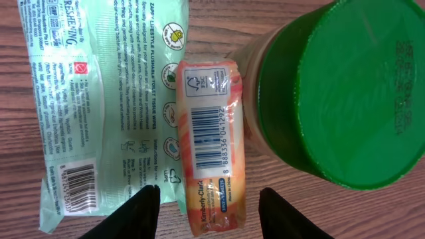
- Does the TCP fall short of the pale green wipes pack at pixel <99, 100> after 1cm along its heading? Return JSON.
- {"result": true}
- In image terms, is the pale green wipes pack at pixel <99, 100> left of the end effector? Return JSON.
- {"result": true}
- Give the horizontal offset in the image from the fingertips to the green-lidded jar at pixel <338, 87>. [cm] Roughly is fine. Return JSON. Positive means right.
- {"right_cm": 4}
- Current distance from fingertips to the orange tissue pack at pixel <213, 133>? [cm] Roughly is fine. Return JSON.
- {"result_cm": 3}
